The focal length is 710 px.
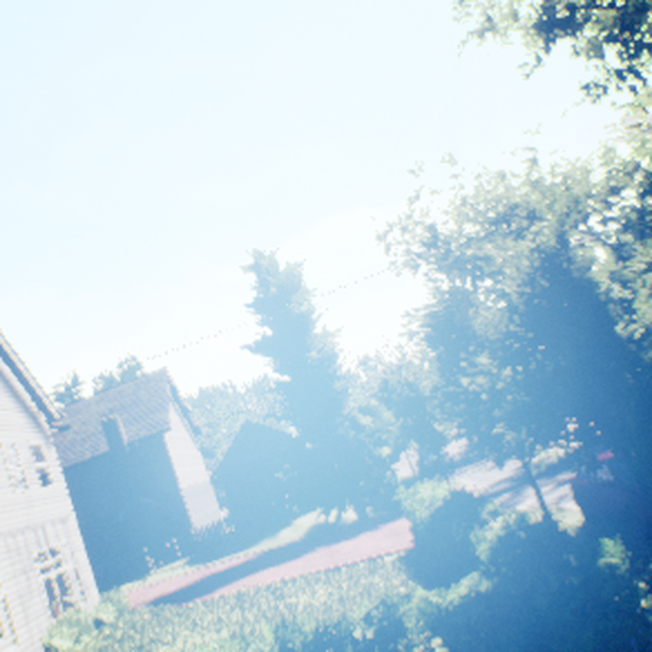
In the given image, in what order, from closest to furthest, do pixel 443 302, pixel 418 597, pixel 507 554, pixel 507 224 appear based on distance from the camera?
pixel 418 597, pixel 507 554, pixel 443 302, pixel 507 224

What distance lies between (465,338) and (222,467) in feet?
78.9

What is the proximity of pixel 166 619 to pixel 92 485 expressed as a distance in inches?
905

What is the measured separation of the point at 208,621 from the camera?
19.2m

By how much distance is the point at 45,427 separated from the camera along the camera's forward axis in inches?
930

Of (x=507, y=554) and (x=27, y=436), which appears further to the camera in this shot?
(x=27, y=436)

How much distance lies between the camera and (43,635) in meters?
17.9

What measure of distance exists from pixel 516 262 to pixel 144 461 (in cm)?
3356

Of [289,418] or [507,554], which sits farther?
[289,418]

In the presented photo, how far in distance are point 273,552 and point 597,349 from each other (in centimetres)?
2259

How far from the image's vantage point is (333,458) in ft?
110

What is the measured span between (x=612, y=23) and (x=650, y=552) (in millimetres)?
20753

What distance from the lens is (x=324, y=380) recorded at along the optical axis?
3455 centimetres

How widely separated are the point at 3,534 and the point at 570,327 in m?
14.7

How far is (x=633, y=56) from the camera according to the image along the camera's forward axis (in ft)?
86.7

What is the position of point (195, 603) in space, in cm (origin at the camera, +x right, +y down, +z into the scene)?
(-423, 880, 2262)

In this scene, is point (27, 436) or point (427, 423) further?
point (427, 423)

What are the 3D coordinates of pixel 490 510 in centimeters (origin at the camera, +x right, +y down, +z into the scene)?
(309, 353, 1415)

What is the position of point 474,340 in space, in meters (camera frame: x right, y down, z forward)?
(4.01, 0.38, 20.16)

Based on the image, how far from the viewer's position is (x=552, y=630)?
29.3 ft

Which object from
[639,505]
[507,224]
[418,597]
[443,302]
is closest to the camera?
[418,597]

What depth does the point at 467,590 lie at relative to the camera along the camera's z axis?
32.4 ft

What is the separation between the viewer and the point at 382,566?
21.8 m
